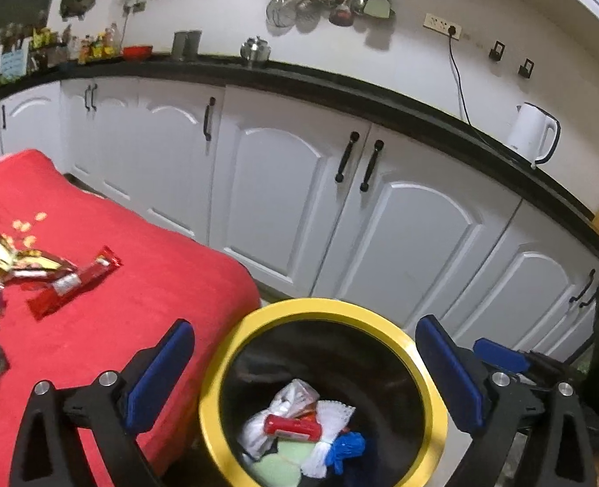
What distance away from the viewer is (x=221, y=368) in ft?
0.792

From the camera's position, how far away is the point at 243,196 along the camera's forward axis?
2.520 feet

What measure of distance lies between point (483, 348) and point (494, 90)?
107.5 centimetres

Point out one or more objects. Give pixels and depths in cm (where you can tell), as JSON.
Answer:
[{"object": "black countertop", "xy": [346, 87]}, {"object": "red cloth-covered table", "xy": [126, 303], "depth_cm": 20.3}, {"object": "red tube", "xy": [295, 429], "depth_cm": 34.6}]

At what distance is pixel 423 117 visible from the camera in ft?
1.577

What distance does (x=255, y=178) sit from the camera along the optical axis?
2.362 feet

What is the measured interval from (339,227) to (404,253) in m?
0.182

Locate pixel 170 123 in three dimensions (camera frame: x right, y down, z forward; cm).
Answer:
(-41.2, -38.4, 73.6)

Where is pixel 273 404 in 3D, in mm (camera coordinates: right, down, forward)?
(-44, 271, 399)

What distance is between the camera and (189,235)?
952 mm

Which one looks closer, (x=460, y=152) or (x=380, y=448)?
(x=380, y=448)

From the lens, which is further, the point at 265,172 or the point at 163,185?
the point at 163,185

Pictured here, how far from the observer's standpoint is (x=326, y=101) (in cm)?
54.0

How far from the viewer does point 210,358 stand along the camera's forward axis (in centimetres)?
22.2

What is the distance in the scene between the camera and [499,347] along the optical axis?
0.179 meters

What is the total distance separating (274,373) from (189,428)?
232 millimetres

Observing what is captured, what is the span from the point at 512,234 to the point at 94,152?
5.345ft

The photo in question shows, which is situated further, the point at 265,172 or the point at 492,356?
the point at 265,172
